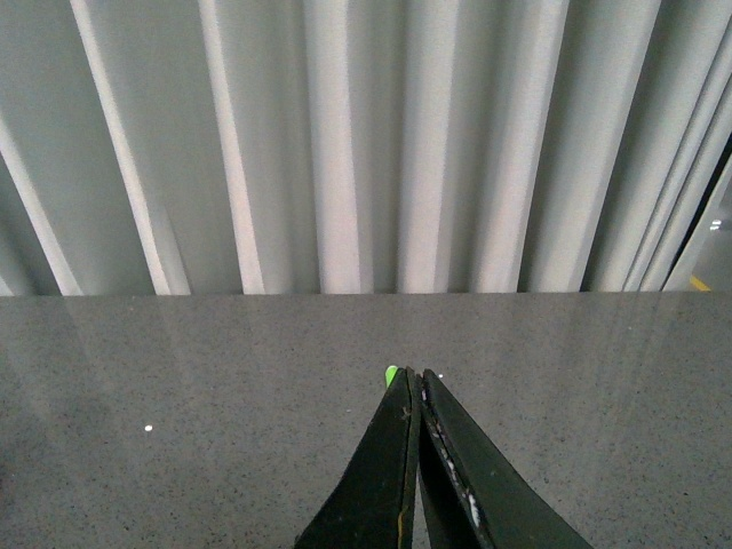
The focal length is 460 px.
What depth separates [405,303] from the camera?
2.055 feet

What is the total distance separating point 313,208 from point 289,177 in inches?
2.10

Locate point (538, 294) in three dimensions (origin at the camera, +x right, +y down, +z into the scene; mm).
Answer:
(242, 20, 642)

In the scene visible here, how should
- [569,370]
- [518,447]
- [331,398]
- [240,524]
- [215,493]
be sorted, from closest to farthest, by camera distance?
[240,524], [215,493], [518,447], [331,398], [569,370]

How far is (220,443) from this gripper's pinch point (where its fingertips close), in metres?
0.368

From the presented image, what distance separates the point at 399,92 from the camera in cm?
54.1

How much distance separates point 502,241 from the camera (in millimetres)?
601

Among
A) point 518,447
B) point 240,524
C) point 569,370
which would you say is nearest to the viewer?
point 240,524

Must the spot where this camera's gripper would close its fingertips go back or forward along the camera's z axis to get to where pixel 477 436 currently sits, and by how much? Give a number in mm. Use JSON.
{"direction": "back", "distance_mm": 24}

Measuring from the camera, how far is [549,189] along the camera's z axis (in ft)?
1.919

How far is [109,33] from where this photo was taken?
45.9cm

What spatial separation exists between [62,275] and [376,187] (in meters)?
0.451

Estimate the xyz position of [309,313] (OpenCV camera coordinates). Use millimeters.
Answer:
(-76, 45, 605)

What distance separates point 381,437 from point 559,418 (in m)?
0.420

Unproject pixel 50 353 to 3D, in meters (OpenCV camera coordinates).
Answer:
(-0.374, 0.088, 0.535)

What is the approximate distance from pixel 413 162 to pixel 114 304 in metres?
0.448

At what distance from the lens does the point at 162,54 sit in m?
0.505

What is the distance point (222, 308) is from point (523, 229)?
1.353ft

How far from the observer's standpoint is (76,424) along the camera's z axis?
439mm

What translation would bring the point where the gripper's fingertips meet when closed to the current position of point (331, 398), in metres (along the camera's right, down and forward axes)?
(-0.044, 0.098, 0.363)

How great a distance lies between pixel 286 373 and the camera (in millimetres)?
499

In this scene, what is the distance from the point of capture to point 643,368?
1.640 ft

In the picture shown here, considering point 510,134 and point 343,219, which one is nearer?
point 510,134

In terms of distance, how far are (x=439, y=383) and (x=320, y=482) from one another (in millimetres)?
326

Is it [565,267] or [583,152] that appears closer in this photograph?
[583,152]

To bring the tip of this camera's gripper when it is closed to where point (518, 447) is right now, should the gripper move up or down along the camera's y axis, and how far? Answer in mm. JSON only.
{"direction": "down", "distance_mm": 129}

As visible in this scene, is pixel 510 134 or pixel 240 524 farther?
pixel 510 134
